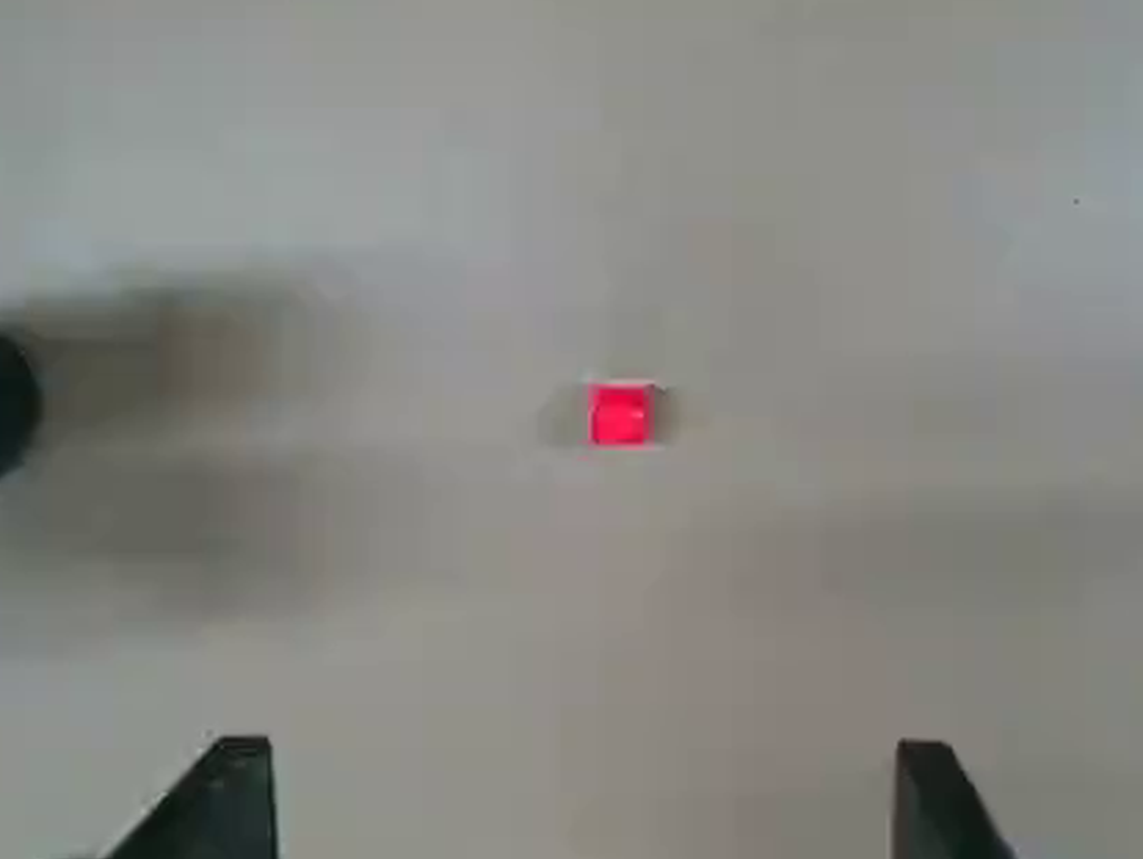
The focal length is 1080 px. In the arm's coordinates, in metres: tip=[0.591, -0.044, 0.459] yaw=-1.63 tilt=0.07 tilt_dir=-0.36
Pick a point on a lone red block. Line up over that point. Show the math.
Lone red block: at (625, 415)
Spot straight below the gripper: (629, 454)
Error right in the picture: about -0.001 m
Error up in the picture: about 0.024 m
Picture right, in the arm's axes = (cos(yaw), sin(yaw)) = (cos(-1.63), sin(-1.63)) = (-0.059, -0.998)
Picture up, in the arm's axes = (-sin(yaw), cos(yaw)) = (0.998, -0.059)
Move = error right * picture right + error up * picture up = -0.001 * (-0.059, -0.998) + 0.024 * (0.998, -0.059) = (0.024, 0.000) m
Target = tip + move = (0.591, -0.044) + (0.024, 0.000) = (0.615, -0.044) m
Distance to move = sqrt(0.024^2 + 0.000^2) = 0.024 m
Lined up to begin with (within 0.02 m)? 0.024 >= 0.02, so no
